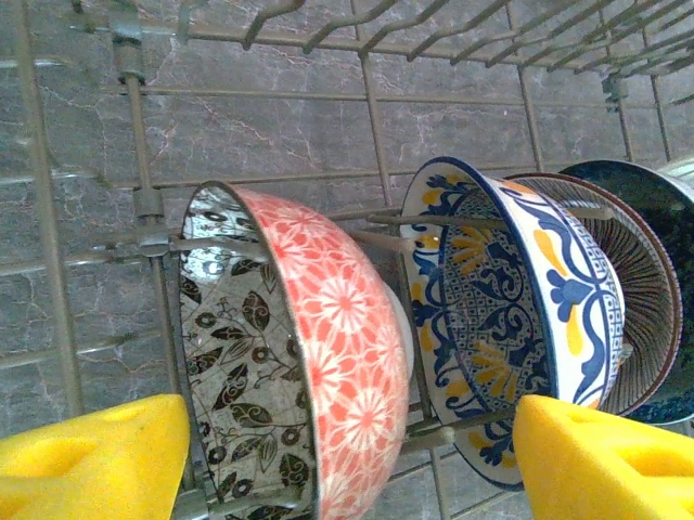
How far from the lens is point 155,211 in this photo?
0.195m

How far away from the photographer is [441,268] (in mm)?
223

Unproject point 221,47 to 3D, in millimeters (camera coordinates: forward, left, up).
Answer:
(221, 68, 110)

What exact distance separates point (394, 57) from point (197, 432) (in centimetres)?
23.8

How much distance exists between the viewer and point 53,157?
0.184 metres

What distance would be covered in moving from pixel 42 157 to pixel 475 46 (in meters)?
0.271

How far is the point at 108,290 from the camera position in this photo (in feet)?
0.610

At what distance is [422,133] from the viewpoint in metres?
0.267

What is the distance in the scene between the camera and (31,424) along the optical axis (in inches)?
6.64

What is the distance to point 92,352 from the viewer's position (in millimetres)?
180

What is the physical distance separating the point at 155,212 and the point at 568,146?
0.964 feet

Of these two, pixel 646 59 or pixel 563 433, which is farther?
pixel 646 59

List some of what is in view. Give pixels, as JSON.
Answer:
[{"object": "pink-patterned bowl", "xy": [347, 325]}, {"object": "dark bowl", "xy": [651, 195]}, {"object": "brown ribbed bowl", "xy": [651, 293]}, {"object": "blue-and-white bowl", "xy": [510, 314]}]

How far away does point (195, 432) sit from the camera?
183 mm

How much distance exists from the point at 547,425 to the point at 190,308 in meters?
0.156

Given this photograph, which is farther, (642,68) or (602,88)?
(642,68)

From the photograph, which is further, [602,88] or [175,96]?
[602,88]

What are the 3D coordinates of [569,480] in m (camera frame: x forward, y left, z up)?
(0.072, -0.037, -0.038)
